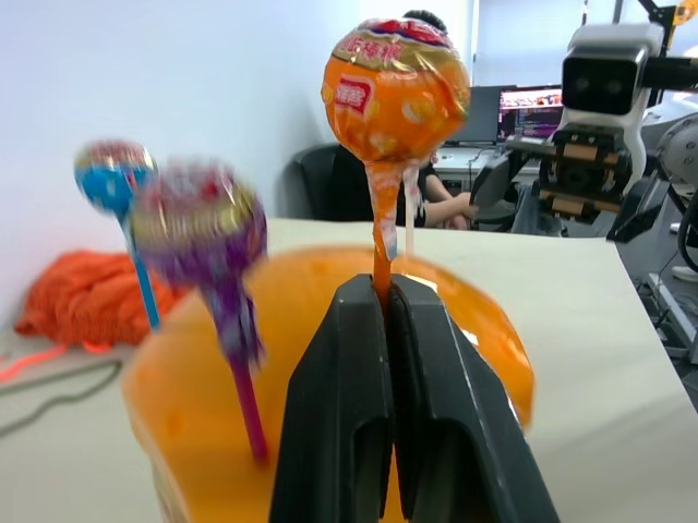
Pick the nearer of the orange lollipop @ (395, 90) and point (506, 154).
orange lollipop @ (395, 90)
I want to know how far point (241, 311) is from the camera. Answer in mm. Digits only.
90
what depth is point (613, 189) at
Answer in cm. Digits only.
27
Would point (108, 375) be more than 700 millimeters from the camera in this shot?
No
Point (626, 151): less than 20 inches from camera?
Yes
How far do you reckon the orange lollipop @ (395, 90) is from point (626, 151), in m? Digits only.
0.24
